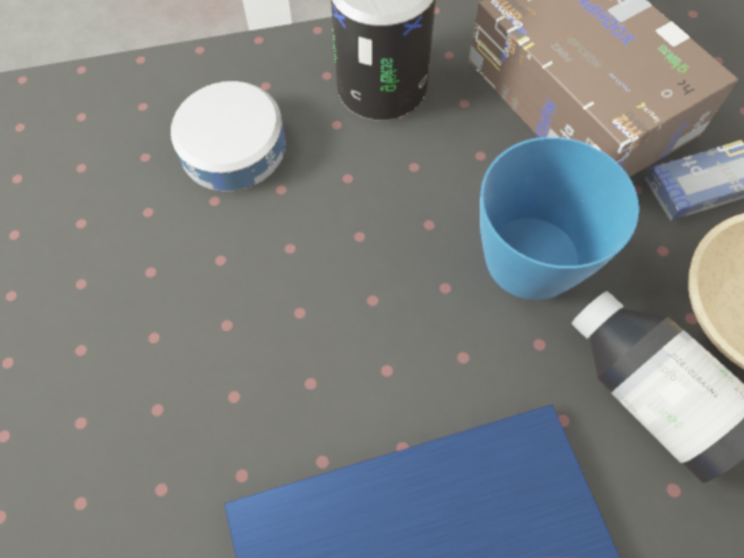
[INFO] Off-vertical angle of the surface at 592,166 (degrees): 7 deg
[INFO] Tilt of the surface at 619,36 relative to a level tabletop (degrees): 0 deg
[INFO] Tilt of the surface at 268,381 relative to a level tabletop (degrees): 0 deg
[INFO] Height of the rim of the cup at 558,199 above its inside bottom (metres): 0.078 m
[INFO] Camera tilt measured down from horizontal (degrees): 65 deg
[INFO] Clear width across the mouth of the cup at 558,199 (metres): 0.091 m
